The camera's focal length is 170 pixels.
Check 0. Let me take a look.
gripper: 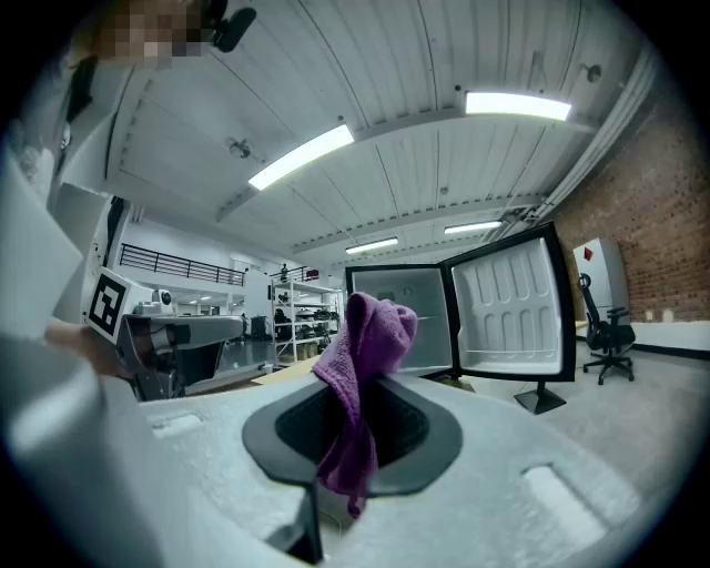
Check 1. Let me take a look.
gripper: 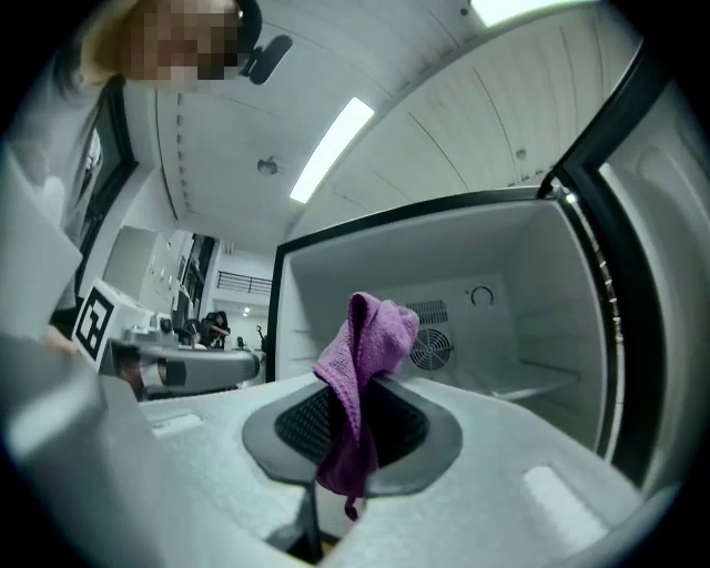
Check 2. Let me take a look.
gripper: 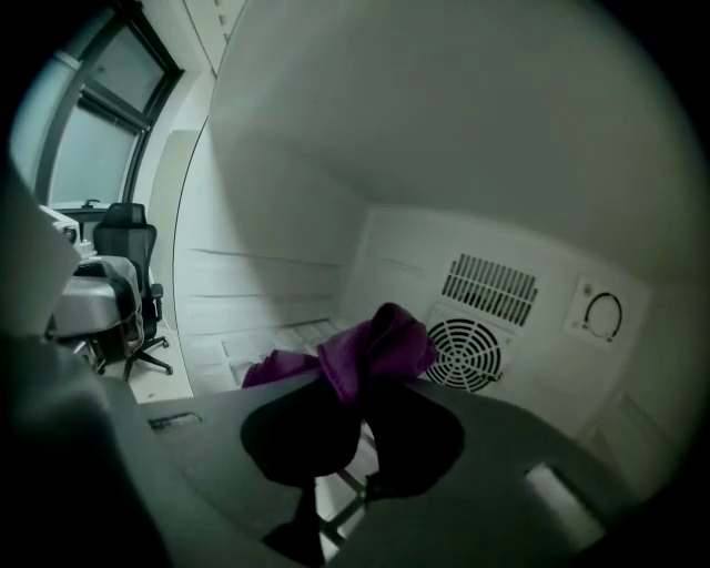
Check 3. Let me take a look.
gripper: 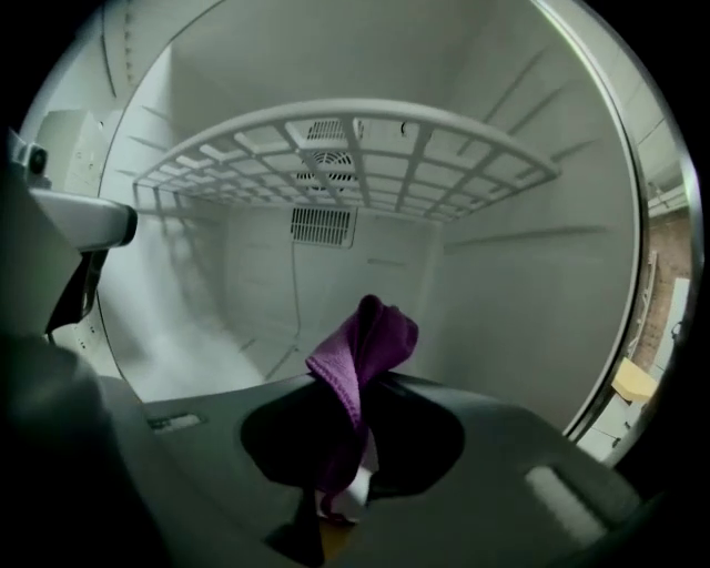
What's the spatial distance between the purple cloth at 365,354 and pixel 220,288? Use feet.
roughly 1.0 feet
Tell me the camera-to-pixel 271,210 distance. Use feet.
roughly 0.8 feet
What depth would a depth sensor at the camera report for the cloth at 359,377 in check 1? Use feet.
roughly 0.3 feet
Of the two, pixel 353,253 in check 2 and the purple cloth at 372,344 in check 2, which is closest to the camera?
the purple cloth at 372,344 in check 2
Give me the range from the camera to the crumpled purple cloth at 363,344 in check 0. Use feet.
roughly 0.3 feet
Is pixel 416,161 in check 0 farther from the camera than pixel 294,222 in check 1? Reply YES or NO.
NO
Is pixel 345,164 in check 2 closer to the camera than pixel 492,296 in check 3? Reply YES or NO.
NO
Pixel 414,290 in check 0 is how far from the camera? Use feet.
roughly 2.7 feet
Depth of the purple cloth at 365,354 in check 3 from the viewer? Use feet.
roughly 0.3 feet
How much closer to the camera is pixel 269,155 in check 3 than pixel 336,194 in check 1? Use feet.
6.3 feet
